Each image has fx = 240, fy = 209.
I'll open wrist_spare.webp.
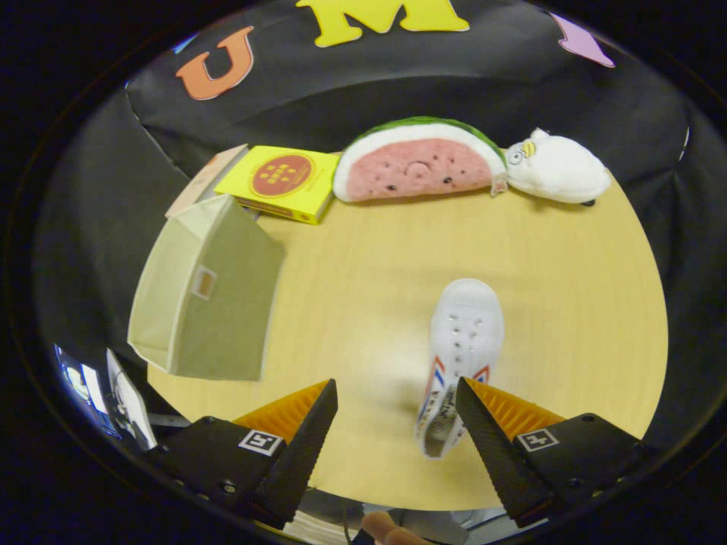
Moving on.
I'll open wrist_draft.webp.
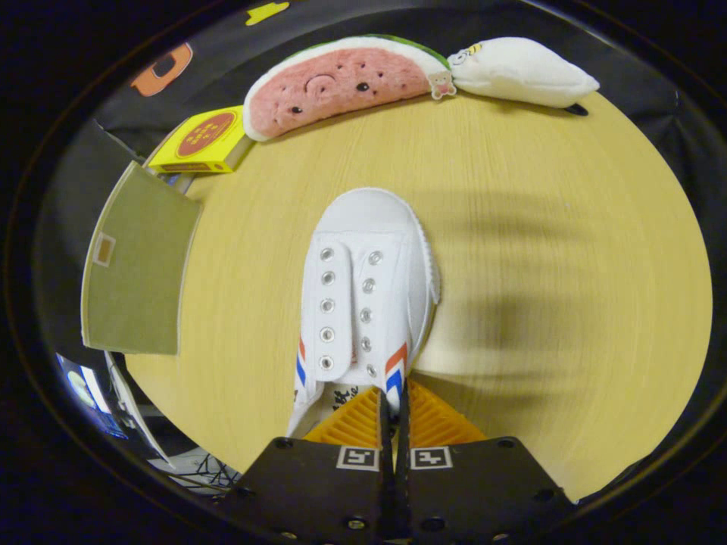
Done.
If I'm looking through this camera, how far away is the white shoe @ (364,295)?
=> 14.2 cm.
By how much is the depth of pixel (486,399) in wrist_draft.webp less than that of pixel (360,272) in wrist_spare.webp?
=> 23.9 cm.
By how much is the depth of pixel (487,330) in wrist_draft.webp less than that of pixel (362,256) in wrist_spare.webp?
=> 23.8 cm.
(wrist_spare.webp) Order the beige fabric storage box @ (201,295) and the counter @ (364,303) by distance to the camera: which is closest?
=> The beige fabric storage box.
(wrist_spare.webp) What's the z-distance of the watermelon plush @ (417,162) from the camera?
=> 32.0 cm.
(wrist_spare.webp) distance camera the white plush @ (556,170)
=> 24.1 cm.
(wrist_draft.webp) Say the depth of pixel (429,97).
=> 24.2 cm.
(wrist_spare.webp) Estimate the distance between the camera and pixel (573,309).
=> 22.9 cm.
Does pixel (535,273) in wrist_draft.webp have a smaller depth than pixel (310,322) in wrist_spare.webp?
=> Yes.
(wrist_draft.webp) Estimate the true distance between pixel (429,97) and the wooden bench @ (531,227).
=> 26.2 cm.
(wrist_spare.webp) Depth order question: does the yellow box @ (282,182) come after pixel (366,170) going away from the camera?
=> Yes.
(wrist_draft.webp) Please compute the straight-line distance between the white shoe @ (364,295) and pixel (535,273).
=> 11.9 cm.
